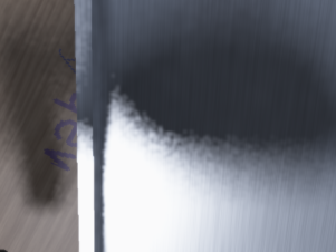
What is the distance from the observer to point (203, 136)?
0.539 ft

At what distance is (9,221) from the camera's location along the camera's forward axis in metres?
0.186

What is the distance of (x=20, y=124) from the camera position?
0.171m

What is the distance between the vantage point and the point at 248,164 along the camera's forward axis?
16.7cm

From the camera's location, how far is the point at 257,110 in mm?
159

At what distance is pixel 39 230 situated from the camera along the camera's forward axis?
0.187m

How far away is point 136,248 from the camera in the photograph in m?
0.183

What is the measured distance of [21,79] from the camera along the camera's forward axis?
165 mm

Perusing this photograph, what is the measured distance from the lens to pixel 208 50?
0.153 meters
